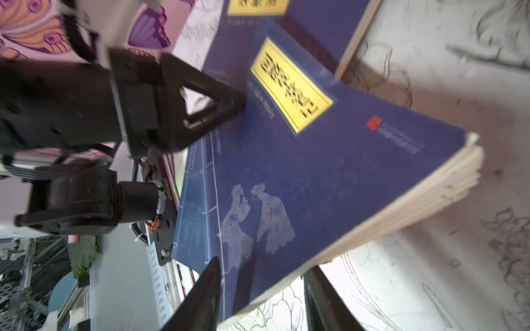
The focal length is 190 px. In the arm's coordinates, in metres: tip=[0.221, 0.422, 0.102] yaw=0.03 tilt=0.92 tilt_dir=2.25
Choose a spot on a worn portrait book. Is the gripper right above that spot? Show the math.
Worn portrait book: at (328, 167)
Going straight down, the gripper lands at: (320, 241)
Error right in the image ≈ 0.031 m
Error up in the image ≈ 0.049 m
Image right, in the arm's axes = (cos(yaw), sin(yaw)) = (cos(0.03), sin(0.03)) = (1.000, 0.030)
Image up, in the arm's axes = (-sin(yaw), cos(yaw)) = (-0.030, 1.000)
Move = error right × image right + error up × image up = 0.031 × (1.000, 0.030) + 0.049 × (-0.030, 1.000) = (0.030, 0.050) m
Target = tip + move = (0.221, 0.422) + (0.030, 0.050) = (0.251, 0.472) m
Length of the move = √(0.030² + 0.050²) = 0.058 m
Lined up (within 0.02 m)? 0.058 ≥ 0.02, so no
